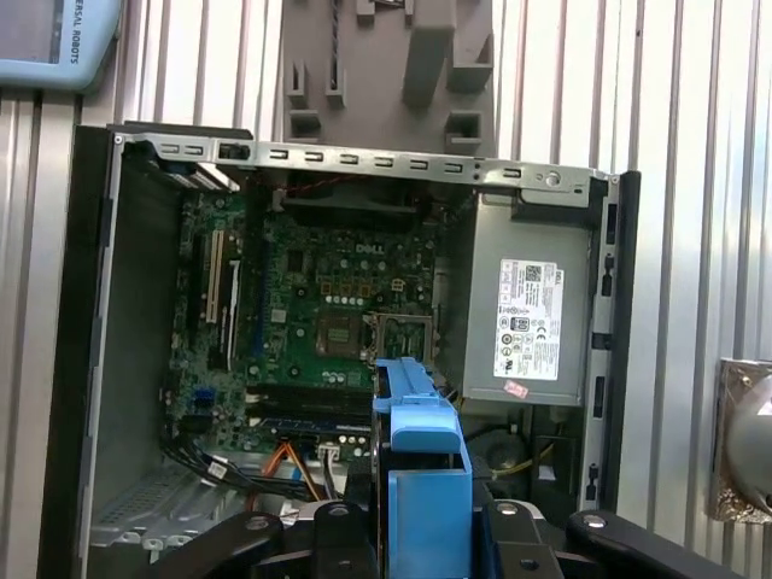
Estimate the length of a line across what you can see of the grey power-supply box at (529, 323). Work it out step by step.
Actual span ≈ 12.7 cm
Edges: (524, 400), (539, 206)
Apparent span = √((539 - 524)² + (400 - 206)²) = 195 px
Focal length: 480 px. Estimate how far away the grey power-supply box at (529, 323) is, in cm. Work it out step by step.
Depth = focal length · actual span / apparent span = 480 · 12.7 / 195 = 31.3 cm
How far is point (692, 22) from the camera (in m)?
0.485
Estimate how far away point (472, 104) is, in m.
0.472
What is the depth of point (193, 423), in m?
0.437
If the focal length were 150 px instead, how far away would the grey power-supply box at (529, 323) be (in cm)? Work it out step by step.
Depth = focal length · actual span / apparent span = 150 · 12.7 / 195 = 9.8 cm
